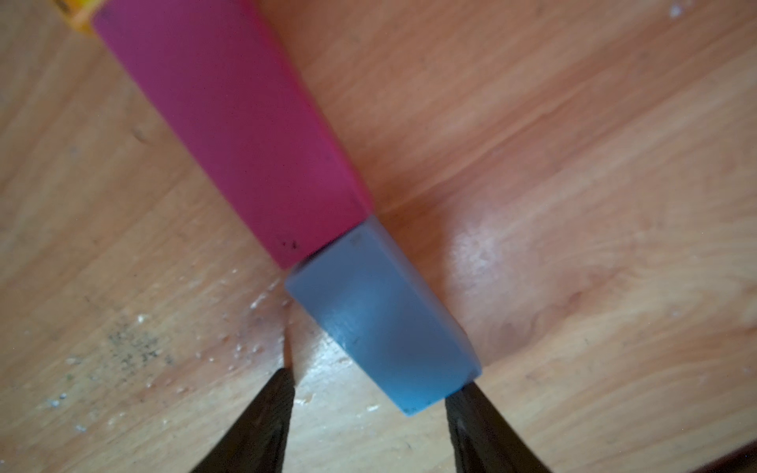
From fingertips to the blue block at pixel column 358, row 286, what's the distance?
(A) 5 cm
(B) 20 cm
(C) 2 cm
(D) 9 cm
(A)
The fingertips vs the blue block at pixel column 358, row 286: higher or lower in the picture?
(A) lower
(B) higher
(A)
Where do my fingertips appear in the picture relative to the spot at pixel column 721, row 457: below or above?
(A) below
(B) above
(B)
